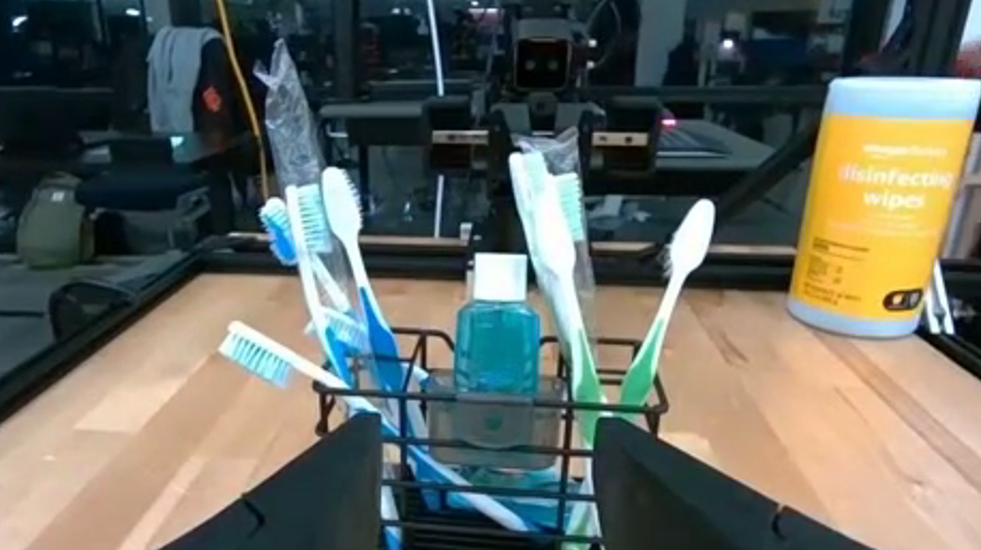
would the blue bottle be more than 6.2 cm across
Reply YES or NO.

NO.

How long would the blue bottle be if I held it up to a ruler?

Roughly 8.1 cm.

Give me the range from the camera to the blue bottle.

Roughly 29.5 cm.

